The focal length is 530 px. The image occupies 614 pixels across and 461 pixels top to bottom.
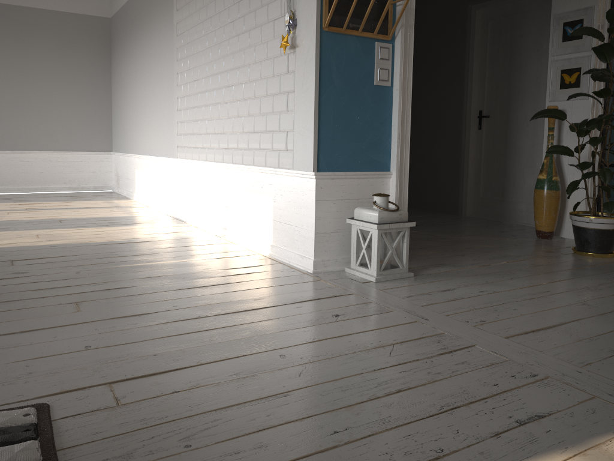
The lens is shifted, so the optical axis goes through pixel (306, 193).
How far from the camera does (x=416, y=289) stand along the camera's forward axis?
281cm

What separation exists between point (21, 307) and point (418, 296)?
1870mm

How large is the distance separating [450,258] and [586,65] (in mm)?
2141

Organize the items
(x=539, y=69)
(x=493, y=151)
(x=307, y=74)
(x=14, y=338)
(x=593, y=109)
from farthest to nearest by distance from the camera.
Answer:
(x=493, y=151) → (x=539, y=69) → (x=593, y=109) → (x=307, y=74) → (x=14, y=338)

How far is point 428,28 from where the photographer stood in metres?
6.30

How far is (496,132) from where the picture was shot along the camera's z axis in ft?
18.5

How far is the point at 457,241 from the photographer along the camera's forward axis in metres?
4.30

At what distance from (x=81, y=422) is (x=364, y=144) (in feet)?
7.42

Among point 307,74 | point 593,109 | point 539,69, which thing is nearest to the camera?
point 307,74

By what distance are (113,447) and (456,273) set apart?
7.69ft

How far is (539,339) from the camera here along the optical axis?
6.94ft

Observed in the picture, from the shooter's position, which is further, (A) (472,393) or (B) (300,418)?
(A) (472,393)

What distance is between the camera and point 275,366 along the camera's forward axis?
1.80 meters

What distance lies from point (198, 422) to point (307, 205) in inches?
73.2

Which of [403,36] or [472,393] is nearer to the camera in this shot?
[472,393]

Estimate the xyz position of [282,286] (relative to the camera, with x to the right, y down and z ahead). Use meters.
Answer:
(-0.13, 0.49, 2.84)

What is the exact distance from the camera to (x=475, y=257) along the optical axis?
3.67 metres

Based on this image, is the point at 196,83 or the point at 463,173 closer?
the point at 196,83

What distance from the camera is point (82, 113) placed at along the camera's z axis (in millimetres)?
7958

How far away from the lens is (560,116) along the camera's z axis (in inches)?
152

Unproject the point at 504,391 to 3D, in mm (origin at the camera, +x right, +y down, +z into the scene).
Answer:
(613, 610, 1647)

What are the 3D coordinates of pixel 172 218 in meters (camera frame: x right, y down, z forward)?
(-1.33, 0.24, 5.28)

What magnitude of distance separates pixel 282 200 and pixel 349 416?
2.08 meters
